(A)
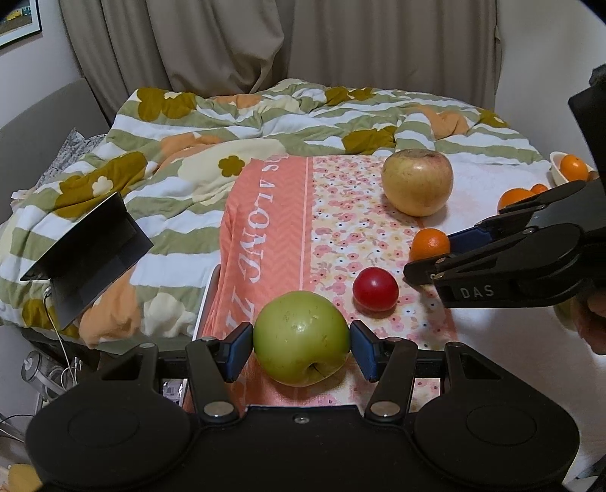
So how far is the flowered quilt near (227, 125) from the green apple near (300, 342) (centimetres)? 90.2
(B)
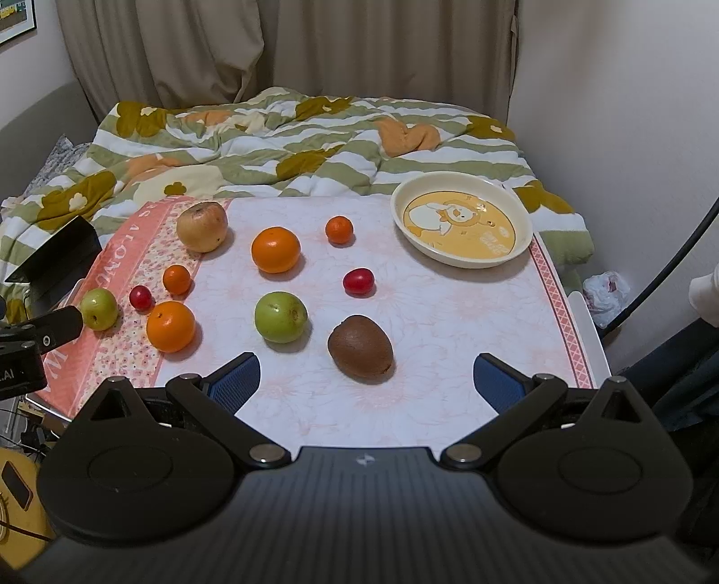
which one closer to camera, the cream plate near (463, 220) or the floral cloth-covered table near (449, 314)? floral cloth-covered table
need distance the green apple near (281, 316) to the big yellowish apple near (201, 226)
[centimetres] 18.4
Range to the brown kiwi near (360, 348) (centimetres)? 30.1
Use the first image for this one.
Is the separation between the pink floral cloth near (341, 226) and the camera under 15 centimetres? No
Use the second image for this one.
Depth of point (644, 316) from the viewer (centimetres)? 62.3
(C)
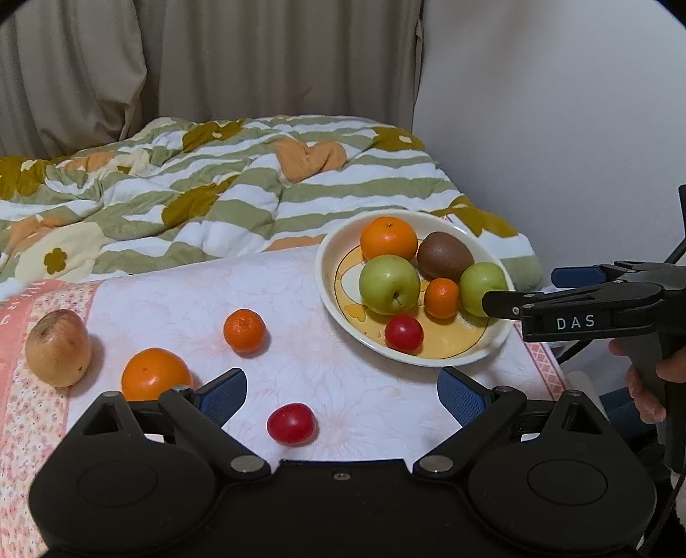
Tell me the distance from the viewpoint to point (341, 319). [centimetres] 25.7
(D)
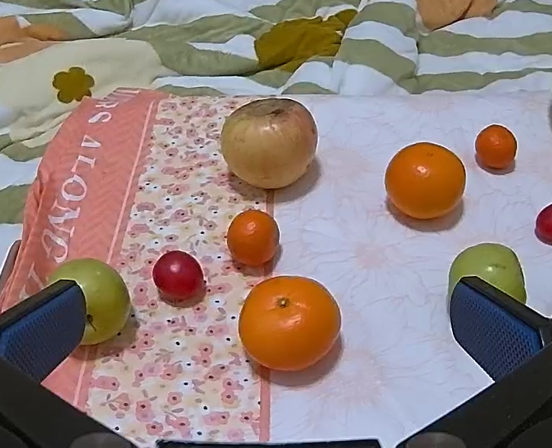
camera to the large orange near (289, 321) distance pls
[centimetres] 31.8
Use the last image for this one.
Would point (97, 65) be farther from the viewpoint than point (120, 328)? Yes
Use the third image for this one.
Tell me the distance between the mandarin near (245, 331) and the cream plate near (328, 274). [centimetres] 10.0
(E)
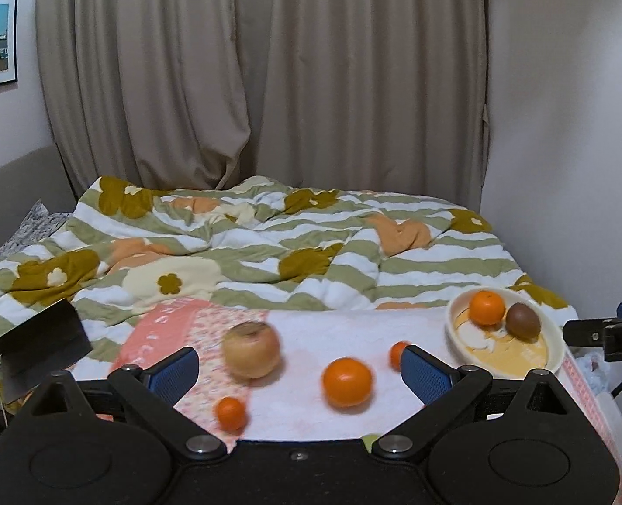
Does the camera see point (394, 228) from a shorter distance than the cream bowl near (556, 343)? No
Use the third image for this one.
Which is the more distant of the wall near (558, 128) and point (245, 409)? wall near (558, 128)
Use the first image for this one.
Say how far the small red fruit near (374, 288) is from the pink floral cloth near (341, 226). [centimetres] 9.2
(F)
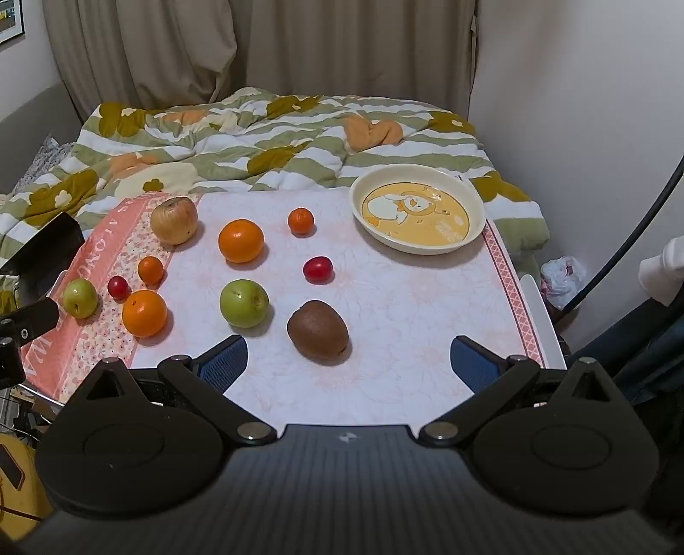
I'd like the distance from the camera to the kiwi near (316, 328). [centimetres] 30.4
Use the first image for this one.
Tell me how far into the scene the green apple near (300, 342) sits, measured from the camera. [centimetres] 13.0
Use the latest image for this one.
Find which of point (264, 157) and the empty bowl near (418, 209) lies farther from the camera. point (264, 157)
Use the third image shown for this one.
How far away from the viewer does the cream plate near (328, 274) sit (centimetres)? 30.8
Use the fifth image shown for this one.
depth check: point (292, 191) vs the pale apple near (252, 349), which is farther point (292, 191)
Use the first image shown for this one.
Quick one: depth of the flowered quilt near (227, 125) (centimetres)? 83.9
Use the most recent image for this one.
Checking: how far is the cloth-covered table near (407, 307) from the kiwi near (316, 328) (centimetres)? 11.7
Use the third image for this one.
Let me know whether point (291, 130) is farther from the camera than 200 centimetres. No
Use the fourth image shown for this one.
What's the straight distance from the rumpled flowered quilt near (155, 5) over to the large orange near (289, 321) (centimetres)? 88.1
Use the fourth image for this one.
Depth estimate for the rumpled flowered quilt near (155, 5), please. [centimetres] 102.2
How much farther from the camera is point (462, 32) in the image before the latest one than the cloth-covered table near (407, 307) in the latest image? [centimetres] 77.5
